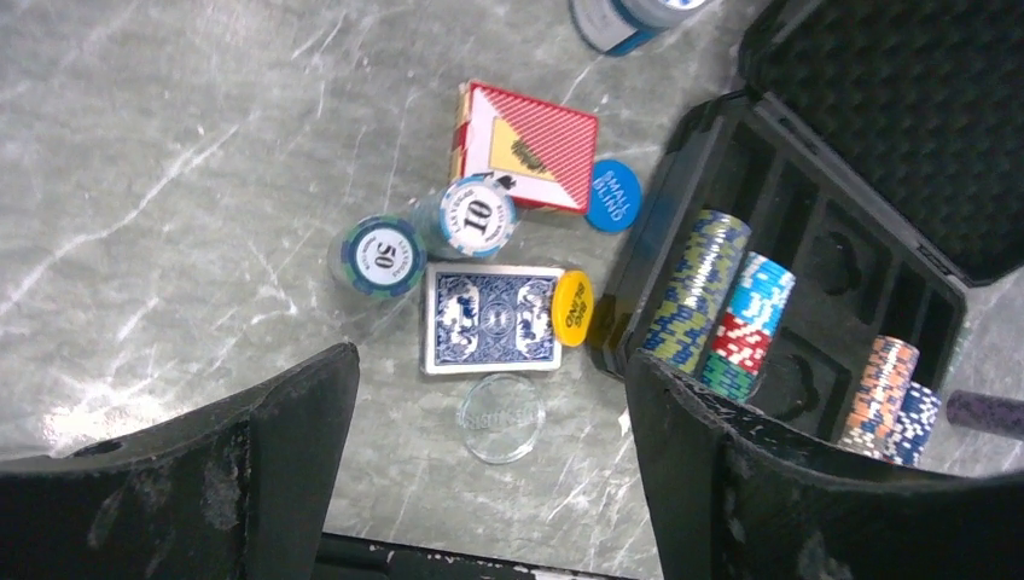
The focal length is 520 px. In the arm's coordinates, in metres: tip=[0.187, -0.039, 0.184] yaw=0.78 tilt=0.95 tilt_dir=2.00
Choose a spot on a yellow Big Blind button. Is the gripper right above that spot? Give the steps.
Yellow Big Blind button: pixel (574, 293)
Going straight down, the gripper lands at: (374, 316)
Error right in the image ≈ 0.122 m
Error up in the image ≈ 0.014 m
Image right, in the arm's axes = (cos(yaw), sin(yaw)) = (cos(0.78), sin(0.78)) = (0.711, 0.703)
Image up, in the arm's axes = (-sin(yaw), cos(yaw)) = (-0.703, 0.711)
Move = error right · image right + error up · image up = 0.122 · (0.711, 0.703) + 0.014 · (-0.703, 0.711) = (0.077, 0.096) m
Goal = tip + move = (0.187, -0.039) + (0.077, 0.096) = (0.264, 0.057) m
Distance to move = √(0.077² + 0.096²) = 0.123 m
Lined up (within 0.02 m)? 0.123 ≥ 0.02, so no
